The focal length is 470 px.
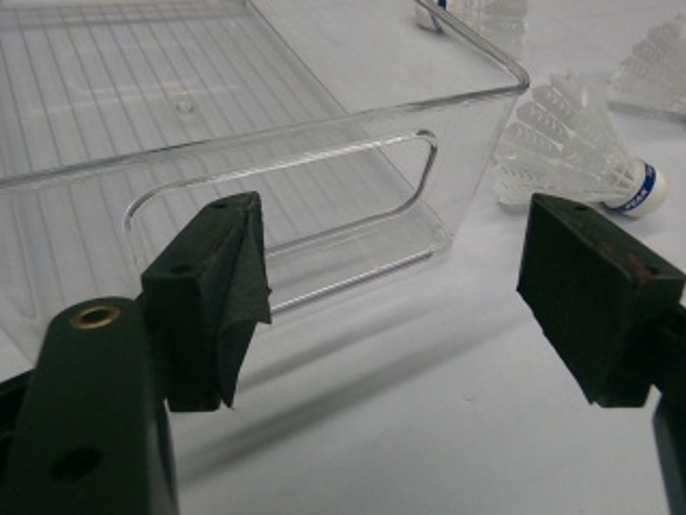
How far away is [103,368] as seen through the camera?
0.213 ft

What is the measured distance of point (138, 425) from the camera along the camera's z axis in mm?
57

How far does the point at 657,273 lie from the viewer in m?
0.075

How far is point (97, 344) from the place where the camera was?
6.9 cm

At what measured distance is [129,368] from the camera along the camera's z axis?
0.065m

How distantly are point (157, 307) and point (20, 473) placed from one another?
31mm

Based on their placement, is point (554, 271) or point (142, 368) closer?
point (142, 368)

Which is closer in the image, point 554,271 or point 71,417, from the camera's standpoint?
point 71,417

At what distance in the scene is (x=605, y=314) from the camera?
80mm

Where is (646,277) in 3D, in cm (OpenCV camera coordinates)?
(5.0, 0.3, 7.3)

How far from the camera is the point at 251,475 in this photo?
0.186 meters

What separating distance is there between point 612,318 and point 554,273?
0.062 feet

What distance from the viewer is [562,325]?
0.094m

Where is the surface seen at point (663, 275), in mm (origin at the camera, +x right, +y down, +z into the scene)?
(53, 3, 73)

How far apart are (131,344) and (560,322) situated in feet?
0.262

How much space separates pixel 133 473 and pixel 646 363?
81 millimetres

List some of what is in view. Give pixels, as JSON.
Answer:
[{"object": "clear bin", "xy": [329, 187]}]
